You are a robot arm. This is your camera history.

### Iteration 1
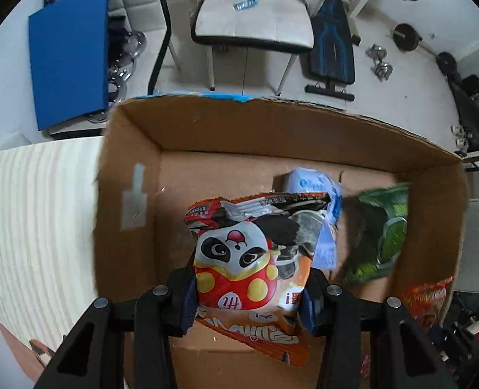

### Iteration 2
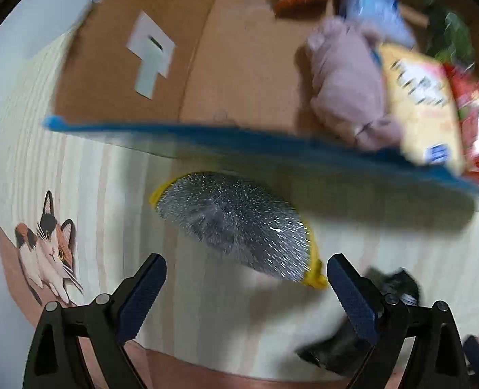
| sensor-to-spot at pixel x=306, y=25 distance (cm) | 13.6 |
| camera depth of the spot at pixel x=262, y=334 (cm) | 14.8 |
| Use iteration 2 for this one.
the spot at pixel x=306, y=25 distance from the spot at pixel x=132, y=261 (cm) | 26.8 |
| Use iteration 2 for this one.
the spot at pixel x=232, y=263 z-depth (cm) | 15.3 |
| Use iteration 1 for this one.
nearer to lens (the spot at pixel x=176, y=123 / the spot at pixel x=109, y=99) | spot at pixel x=176, y=123 |
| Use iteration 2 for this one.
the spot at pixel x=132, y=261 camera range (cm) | 16.5 |
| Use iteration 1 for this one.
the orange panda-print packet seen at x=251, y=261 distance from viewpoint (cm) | 8.5 |
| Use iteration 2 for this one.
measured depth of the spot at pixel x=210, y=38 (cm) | 14.9 |
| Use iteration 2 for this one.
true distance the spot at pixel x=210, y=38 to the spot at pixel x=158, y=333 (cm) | 28.9 |
